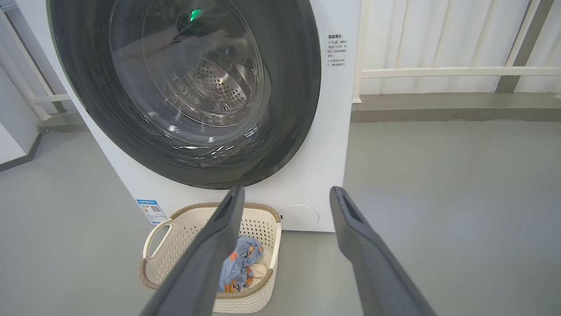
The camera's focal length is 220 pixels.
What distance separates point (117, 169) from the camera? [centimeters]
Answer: 53.4
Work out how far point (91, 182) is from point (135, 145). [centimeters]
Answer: 67.9
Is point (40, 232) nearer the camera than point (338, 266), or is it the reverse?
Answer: point (338, 266)
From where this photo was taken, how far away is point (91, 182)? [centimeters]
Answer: 90.0
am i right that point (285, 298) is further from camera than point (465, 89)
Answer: Nope
